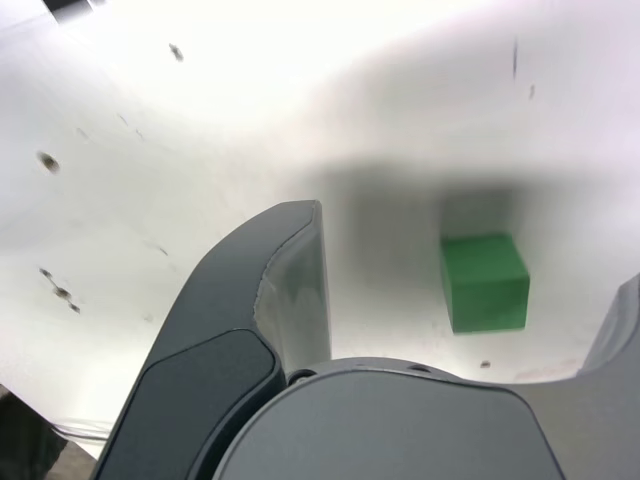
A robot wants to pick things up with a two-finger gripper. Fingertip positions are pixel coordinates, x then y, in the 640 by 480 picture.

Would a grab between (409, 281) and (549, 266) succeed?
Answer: Yes

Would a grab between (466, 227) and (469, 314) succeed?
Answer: Yes

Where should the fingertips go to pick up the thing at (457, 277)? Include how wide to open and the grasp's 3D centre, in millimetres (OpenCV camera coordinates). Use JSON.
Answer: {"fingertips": [[424, 279], [534, 267]], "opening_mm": 63, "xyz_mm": [96, 20, 233]}

